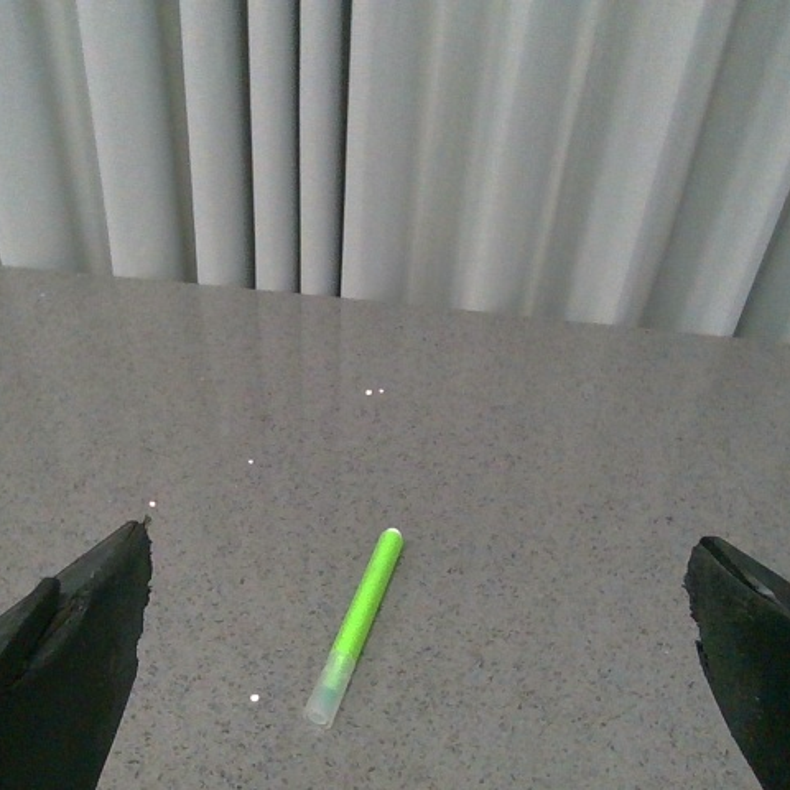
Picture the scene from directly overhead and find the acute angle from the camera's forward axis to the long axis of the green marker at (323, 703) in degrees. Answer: 14
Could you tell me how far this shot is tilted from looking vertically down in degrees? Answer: 58
